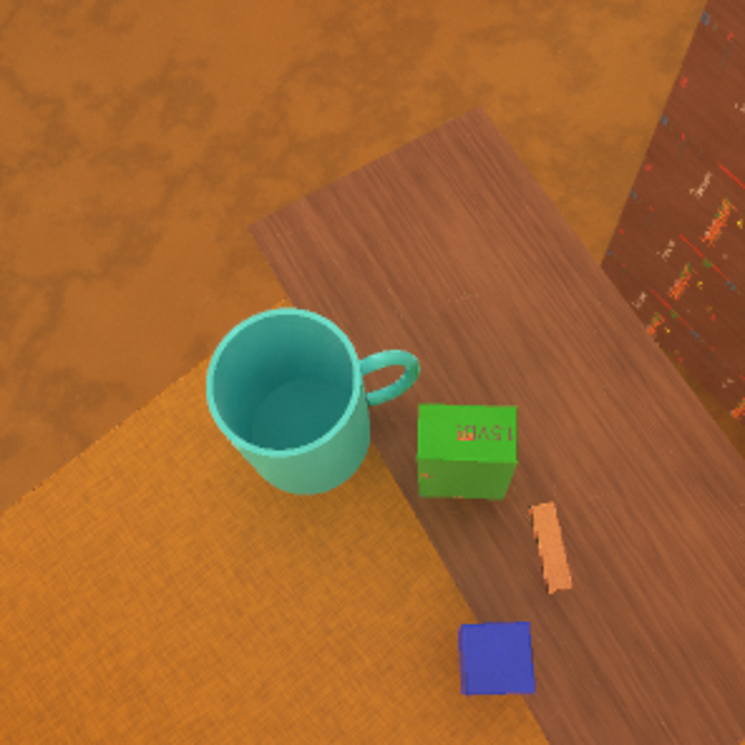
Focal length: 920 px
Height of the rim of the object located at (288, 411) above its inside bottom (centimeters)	13 centimetres
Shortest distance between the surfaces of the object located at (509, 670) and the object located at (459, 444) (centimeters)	9 centimetres
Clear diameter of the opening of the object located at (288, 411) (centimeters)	9 centimetres
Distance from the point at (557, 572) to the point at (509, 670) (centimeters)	12 centimetres
